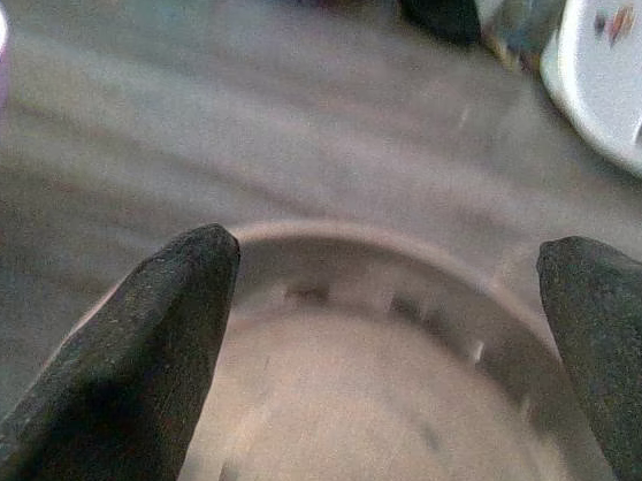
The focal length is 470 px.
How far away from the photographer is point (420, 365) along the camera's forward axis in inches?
6.63

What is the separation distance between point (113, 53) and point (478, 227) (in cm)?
24.2

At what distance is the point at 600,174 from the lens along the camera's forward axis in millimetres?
359

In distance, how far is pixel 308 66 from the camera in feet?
1.138

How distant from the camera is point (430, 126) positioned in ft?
1.085

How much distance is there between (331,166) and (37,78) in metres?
0.161

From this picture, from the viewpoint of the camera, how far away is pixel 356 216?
23.1cm

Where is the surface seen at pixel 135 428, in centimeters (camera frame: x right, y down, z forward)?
(-2.4, 2.5, 6.2)

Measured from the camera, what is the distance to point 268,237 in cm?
16.3

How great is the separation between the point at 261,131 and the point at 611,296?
21.9cm

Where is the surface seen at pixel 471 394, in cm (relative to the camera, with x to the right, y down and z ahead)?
(5.4, 5.6, 16.7)

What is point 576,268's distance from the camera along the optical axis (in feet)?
0.280

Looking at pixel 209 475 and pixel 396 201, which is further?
pixel 396 201

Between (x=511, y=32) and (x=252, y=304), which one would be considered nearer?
(x=252, y=304)

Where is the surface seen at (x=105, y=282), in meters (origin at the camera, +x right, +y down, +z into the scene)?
(-0.076, 0.015, 0.165)

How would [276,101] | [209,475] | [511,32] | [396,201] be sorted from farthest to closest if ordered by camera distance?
[511,32], [276,101], [396,201], [209,475]

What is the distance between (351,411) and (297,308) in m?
0.040

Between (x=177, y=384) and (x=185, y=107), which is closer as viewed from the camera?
(x=177, y=384)

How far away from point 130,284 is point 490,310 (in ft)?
0.472

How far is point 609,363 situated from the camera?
0.241ft

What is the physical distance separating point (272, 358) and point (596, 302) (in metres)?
0.105

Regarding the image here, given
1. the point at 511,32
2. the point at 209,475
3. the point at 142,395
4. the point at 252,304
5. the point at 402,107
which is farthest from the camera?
the point at 511,32

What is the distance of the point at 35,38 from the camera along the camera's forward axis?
27.1cm
